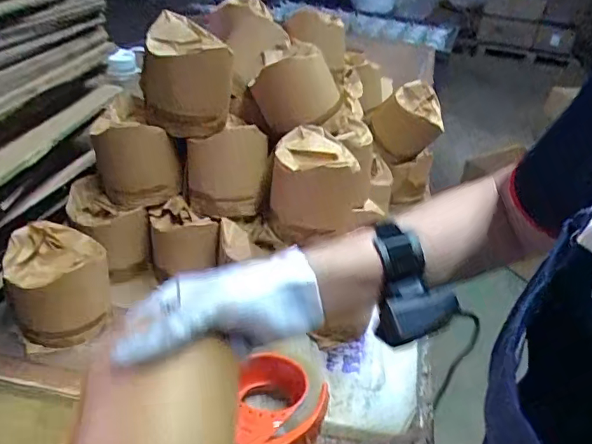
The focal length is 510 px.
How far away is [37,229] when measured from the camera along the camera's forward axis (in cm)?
59.1

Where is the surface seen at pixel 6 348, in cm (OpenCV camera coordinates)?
(-33.7, 14.8, 60.0)

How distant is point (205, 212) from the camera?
25.57 inches

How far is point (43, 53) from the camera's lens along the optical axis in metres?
0.606

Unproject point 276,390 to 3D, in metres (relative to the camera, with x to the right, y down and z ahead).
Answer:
(-0.021, 0.189, 0.569)

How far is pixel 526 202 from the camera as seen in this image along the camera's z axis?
39.0 cm

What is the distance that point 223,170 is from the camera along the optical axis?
67.5 cm

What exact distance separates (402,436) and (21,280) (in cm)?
44.3

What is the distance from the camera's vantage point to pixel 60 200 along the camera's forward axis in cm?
70.3

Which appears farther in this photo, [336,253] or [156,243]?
[156,243]

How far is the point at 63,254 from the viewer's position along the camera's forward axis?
61.1 cm

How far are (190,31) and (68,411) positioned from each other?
46.9 cm

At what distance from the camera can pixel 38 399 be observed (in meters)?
0.552

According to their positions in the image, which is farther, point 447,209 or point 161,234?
point 161,234

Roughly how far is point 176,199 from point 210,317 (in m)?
0.374

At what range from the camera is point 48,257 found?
60.5 cm

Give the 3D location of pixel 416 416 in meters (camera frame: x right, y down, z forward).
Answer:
(0.134, 0.215, 0.557)

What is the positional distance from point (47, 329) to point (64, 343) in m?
0.028

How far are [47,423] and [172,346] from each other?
0.991 feet

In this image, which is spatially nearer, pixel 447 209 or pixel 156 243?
pixel 447 209

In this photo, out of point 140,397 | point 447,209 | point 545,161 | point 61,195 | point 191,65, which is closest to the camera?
point 140,397

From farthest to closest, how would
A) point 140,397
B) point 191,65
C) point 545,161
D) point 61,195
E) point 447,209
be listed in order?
1. point 61,195
2. point 191,65
3. point 447,209
4. point 545,161
5. point 140,397

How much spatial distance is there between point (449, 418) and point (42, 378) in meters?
0.458
